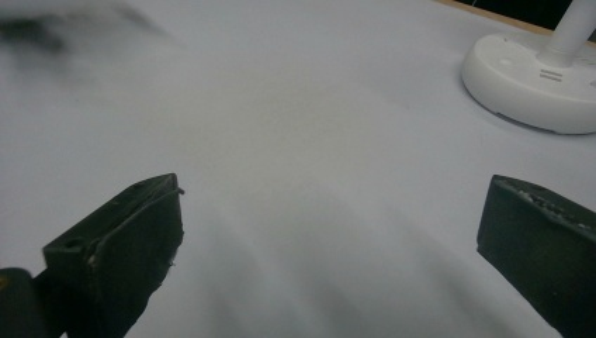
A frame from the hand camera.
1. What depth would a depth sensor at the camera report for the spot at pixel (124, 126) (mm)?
210mm
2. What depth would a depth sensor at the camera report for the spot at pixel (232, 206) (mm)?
166mm
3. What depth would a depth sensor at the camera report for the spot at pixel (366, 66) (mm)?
281mm
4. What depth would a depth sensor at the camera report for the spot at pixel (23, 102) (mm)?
225mm
